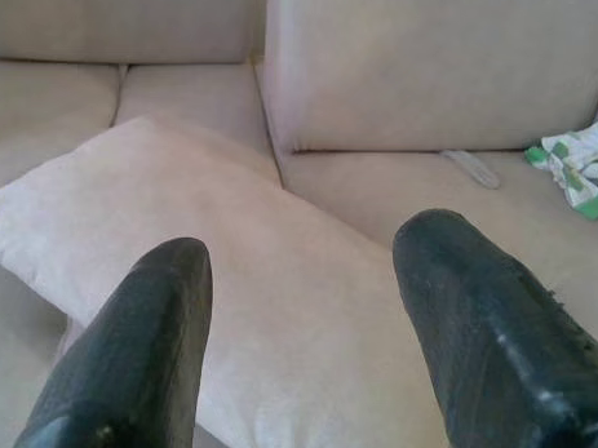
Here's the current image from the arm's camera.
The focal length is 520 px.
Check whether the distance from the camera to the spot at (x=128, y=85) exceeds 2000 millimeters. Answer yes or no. no
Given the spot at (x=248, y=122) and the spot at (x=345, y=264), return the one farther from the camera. the spot at (x=248, y=122)
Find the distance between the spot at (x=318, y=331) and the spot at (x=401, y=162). about 516 millimeters
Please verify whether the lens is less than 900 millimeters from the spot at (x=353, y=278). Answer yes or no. yes
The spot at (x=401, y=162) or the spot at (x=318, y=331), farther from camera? the spot at (x=401, y=162)
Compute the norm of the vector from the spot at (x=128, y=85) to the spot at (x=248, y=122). about 285 millimeters
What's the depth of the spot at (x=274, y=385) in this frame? about 415 millimeters
